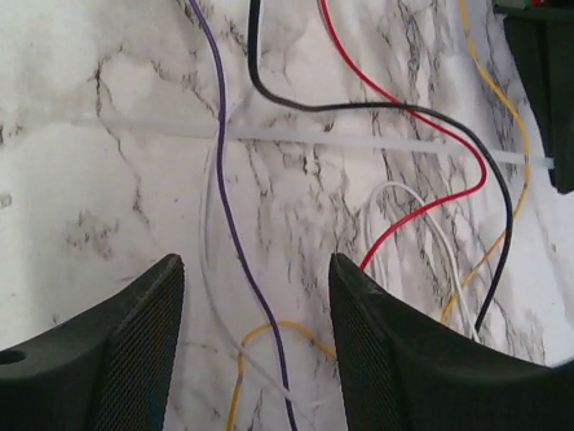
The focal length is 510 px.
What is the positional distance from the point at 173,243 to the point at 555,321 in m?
0.244

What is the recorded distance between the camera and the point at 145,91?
16.7 cm

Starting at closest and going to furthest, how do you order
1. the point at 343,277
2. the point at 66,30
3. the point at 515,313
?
the point at 343,277
the point at 66,30
the point at 515,313

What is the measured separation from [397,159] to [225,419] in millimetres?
136

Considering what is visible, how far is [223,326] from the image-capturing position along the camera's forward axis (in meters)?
0.175

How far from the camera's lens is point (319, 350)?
0.653ft

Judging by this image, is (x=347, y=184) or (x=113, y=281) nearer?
(x=113, y=281)

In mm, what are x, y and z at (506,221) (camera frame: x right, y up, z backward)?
(121, -4, -285)

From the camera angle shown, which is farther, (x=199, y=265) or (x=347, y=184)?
(x=347, y=184)

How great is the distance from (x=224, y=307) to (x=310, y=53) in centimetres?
11.1

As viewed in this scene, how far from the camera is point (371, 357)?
0.318 ft

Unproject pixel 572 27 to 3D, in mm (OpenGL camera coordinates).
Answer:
(104, 69, -188)

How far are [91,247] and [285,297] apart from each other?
7.4 centimetres

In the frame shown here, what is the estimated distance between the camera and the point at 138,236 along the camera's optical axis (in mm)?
161

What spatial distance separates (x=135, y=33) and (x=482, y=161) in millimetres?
195

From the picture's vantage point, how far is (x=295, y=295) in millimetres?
195

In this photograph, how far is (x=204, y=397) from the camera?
0.551ft

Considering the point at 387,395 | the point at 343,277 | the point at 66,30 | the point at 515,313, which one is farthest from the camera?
the point at 515,313

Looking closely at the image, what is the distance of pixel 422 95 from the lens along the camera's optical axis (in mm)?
254

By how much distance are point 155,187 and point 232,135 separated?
3.6cm

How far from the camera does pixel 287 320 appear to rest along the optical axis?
0.627 feet

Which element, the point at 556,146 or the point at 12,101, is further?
the point at 556,146

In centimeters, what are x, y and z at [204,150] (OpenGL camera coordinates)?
(-2.9, 2.3, -17.8)
